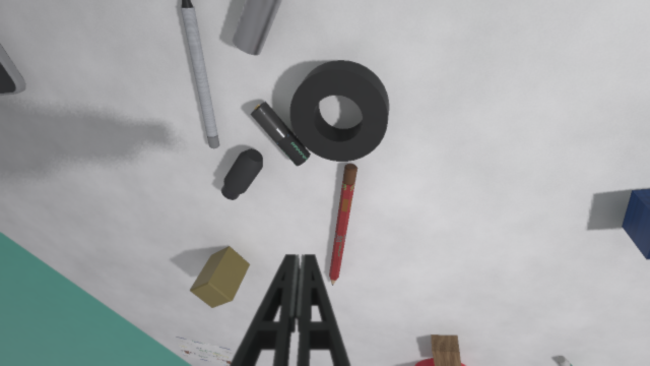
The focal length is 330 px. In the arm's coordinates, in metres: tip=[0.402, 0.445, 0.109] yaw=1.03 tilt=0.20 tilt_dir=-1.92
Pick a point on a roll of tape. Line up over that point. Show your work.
Roll of tape: pixel (351, 86)
Where the gripper would land: (348, 118)
Gap right in the picture: about 0.004 m
Gap up in the picture: about 0.029 m
Picture right, in the arm's axes = (cos(yaw), sin(yaw)) = (cos(1.03), sin(1.03)) = (0.515, 0.857)
Picture up, in the arm's axes = (-sin(yaw), cos(yaw)) = (-0.857, 0.515)
Move = gap right * picture right + gap up * picture up = 0.004 * (0.515, 0.857) + 0.029 * (-0.857, 0.515) = (-0.023, 0.018) m
Target = tip + move = (0.402, 0.445) + (-0.023, 0.018) = (0.379, 0.463) m
Distance to move = sqrt((-0.023)^2 + 0.018^2) = 0.029 m
Already lined up (within 0.02 m)? 0.029 >= 0.02, so no
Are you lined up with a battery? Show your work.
Battery: pixel (280, 133)
Where the gripper would land: (348, 118)
Gap right in the picture: about -0.045 m
Gap up in the picture: about -0.010 m
Picture right, in the arm's axes = (cos(yaw), sin(yaw)) = (cos(1.03), sin(1.03)) = (0.515, 0.857)
Picture up, in the arm's axes = (-sin(yaw), cos(yaw)) = (-0.857, 0.515)
Move = gap right * picture right + gap up * picture up = -0.045 * (0.515, 0.857) + (-0.010) * (-0.857, 0.515) = (-0.015, -0.044) m
Target = tip + move = (0.402, 0.445) + (-0.015, -0.044) = (0.387, 0.401) m
Distance to move = sqrt((-0.015)^2 + (-0.044)^2) = 0.046 m
Lined up (within 0.02 m)? 0.046 >= 0.02, so no
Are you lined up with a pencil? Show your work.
Pencil: pixel (342, 220)
Where the gripper would land: (348, 118)
Gap right in the picture: about 0.000 m
Gap up in the picture: about -0.087 m
Picture right, in the arm's axes = (cos(yaw), sin(yaw)) = (cos(1.03), sin(1.03)) = (0.515, 0.857)
Picture up, in the arm's axes = (-sin(yaw), cos(yaw)) = (-0.857, 0.515)
Move = gap right * picture right + gap up * picture up = 0.000 * (0.515, 0.857) + (-0.087) * (-0.857, 0.515) = (0.075, -0.045) m
Target = tip + move = (0.402, 0.445) + (0.075, -0.045) = (0.477, 0.400) m
Distance to move = sqrt(0.075^2 + (-0.045)^2) = 0.087 m
Lined up (within 0.02 m)? 0.087 >= 0.02, so no
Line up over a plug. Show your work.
Plug: pixel (242, 174)
Where the gripper would land: (348, 118)
Gap right in the picture: about -0.076 m
Gap up in the picture: about -0.044 m
Picture right, in the arm's axes = (cos(yaw), sin(yaw)) = (cos(1.03), sin(1.03)) = (0.515, 0.857)
Picture up, in the arm's axes = (-sin(yaw), cos(yaw)) = (-0.857, 0.515)
Move = gap right * picture right + gap up * picture up = -0.076 * (0.515, 0.857) + (-0.044) * (-0.857, 0.515) = (-0.001, -0.088) m
Target = tip + move = (0.402, 0.445) + (-0.001, -0.088) = (0.401, 0.357) m
Distance to move = sqrt((-0.001)^2 + (-0.088)^2) = 0.088 m
Already lined up (within 0.02 m)? 0.088 >= 0.02, so no
